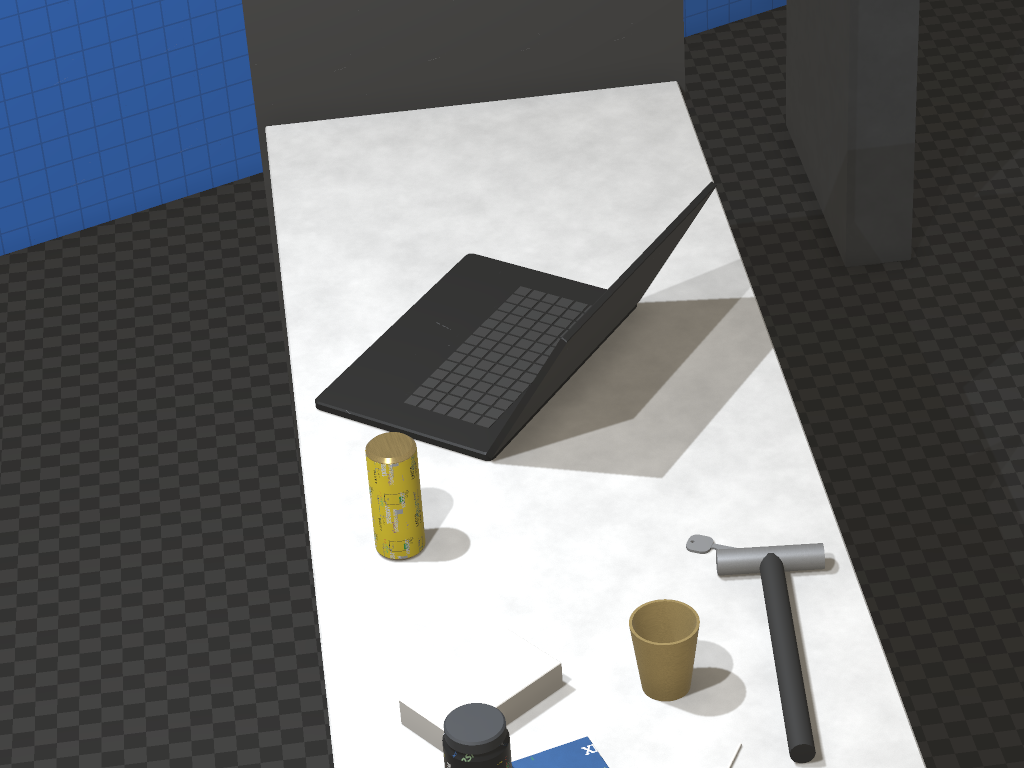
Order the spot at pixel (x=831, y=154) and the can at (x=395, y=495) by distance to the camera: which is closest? The can at (x=395, y=495).
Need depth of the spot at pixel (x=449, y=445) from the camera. 3.07 m.
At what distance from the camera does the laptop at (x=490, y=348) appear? 3.21 m.
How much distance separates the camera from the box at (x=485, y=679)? 2.71 m.
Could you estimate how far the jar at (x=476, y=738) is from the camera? 2.48 m.
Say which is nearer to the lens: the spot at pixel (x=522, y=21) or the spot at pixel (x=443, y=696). The spot at pixel (x=443, y=696).
